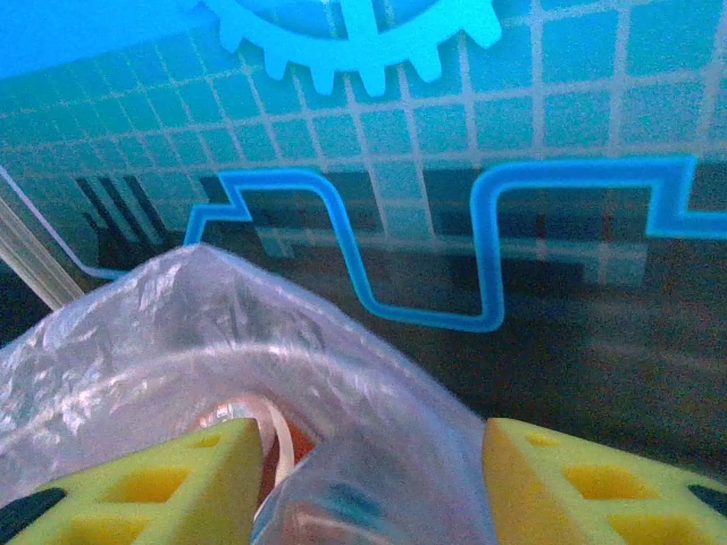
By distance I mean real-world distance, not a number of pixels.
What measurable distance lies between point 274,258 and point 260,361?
0.741 feet

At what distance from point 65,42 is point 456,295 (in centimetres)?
37.8

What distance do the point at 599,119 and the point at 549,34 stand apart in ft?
0.166

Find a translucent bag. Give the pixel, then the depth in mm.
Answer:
(170, 341), 211 mm

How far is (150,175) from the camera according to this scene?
42.6cm

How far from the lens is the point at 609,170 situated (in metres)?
0.243

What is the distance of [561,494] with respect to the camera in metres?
0.061

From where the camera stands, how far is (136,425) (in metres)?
0.223

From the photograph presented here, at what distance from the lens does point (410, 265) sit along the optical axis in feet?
1.166

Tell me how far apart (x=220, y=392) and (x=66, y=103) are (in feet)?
1.158

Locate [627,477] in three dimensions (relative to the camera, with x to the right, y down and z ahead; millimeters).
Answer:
(41, 31, 68)

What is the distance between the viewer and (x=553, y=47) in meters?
0.217

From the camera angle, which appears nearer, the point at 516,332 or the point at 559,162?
the point at 559,162

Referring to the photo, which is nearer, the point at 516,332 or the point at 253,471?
the point at 253,471

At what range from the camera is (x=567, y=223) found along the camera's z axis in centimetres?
27.4

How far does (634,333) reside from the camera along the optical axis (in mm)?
305

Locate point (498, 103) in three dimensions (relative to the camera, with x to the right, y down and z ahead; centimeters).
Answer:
(7.4, -9.6, 24.6)

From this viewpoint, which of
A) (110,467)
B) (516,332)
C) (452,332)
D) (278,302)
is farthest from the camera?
(452,332)
